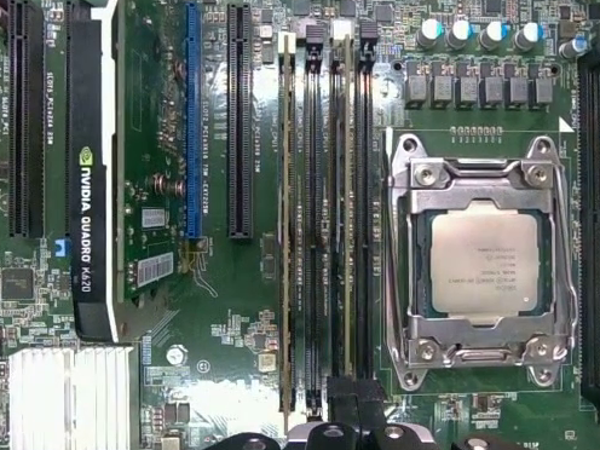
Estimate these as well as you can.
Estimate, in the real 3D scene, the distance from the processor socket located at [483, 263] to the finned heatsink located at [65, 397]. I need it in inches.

6.5 inches

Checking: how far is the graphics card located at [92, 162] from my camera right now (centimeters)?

11.9 centimeters

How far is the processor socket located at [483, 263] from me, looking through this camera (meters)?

0.188 meters

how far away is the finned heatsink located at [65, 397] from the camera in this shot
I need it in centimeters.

17.6 centimeters

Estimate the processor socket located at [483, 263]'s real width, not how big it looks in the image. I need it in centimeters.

4.4 centimeters

